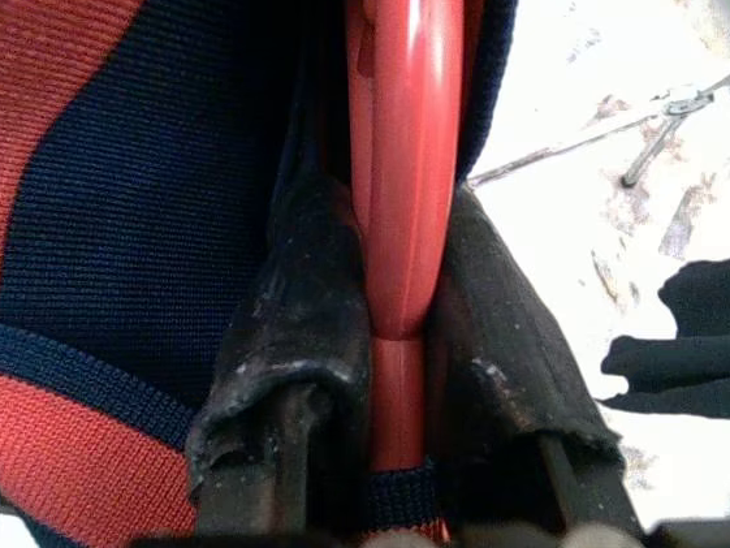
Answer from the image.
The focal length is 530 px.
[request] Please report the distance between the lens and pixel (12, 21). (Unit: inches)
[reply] That's 2.6 inches.
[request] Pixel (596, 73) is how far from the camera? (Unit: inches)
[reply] Close to 40.8 inches.
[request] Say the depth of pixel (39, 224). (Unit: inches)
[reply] Looks like 3.2 inches.
